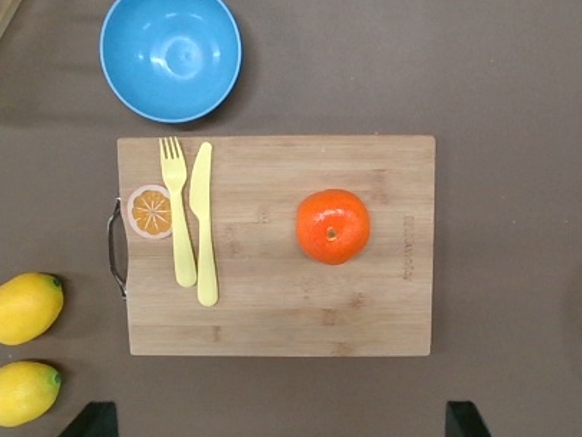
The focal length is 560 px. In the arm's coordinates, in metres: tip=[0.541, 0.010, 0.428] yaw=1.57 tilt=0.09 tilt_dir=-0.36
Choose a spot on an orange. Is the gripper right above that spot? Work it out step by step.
Orange: at (331, 227)
Going straight down, the gripper lands at: (320, 201)
Gap right in the image: about 0.011 m
Gap up in the image: about -0.023 m
Image right, in the arm's axes = (cos(yaw), sin(yaw)) = (cos(1.57), sin(1.57)) = (0.001, 1.000)
Image up, in the arm's axes = (-sin(yaw), cos(yaw)) = (-1.000, 0.001)
Move = gap right * image right + gap up * image up = 0.011 * (0.001, 1.000) + (-0.023) * (-1.000, 0.001) = (0.023, 0.011) m
Target = tip + move = (0.541, 0.010) + (0.023, 0.011) = (0.564, 0.021) m
Distance to move = sqrt(0.023^2 + 0.011^2) = 0.025 m
Lined up (within 0.02 m)? 0.025 >= 0.02, so no
